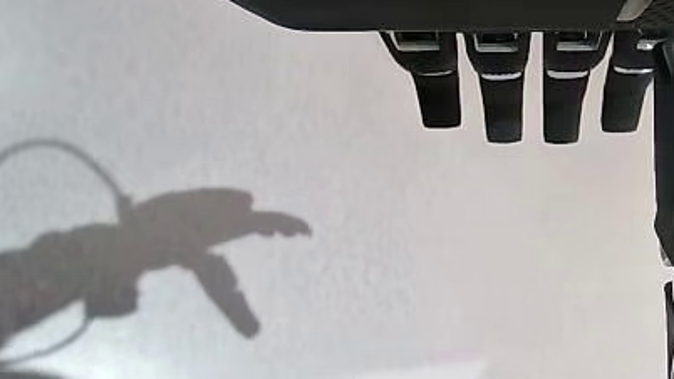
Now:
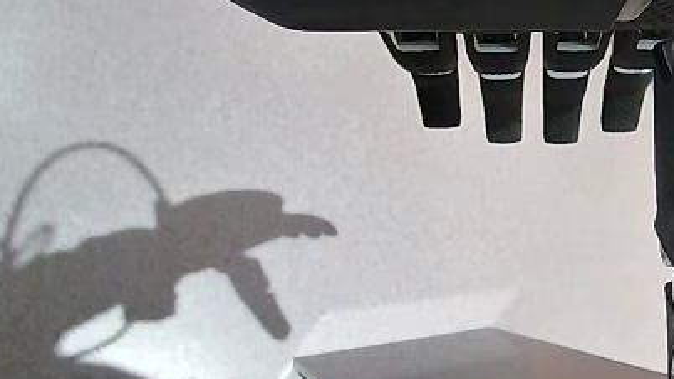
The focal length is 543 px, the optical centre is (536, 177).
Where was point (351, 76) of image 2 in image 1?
[335, 138]
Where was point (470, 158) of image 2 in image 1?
[449, 223]
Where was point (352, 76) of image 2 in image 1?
[337, 138]
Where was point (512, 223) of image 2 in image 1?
[487, 290]
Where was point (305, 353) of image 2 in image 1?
out of view
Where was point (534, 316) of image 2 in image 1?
out of view
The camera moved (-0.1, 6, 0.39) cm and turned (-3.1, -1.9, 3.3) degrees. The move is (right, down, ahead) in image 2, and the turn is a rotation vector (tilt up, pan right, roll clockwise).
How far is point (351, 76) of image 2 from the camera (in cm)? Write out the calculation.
Match in image 1: (335, 138)
Lens distortion: small
Corrected for the turn = (335, 138) rotated by (3.1, 1.9, -3.3) degrees = (352, 120)
Parallax in y = 120 − 76 = 44 px
Pixels from centre = 120 − 177 = -57 px
Depth = (focal length × move down − pixels from centre × move ahead) / parallax = (543 × 6 − (-57) × 0.39) / 44 = (3258 − (-22.23)) / 44 = 3280.23 / 44 = 74.6 cm
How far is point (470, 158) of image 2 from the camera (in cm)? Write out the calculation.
Match in image 1: (449, 223)
Lens distortion: small
Corrected for the turn = (449, 223) rotated by (3.1, 1.9, -3.3) degrees = (470, 198)
Parallax in y = 198 − 158 = 40 px
Pixels from centre = 198 − 177 = 21 px
Depth = (focal length × move down − pixels from centre × move ahead) / parallax = (543 × 6 − 21 × 0.39) / 40 = (3258 − 8.19) / 40 = 3249.81 / 40 = 81.2 cm
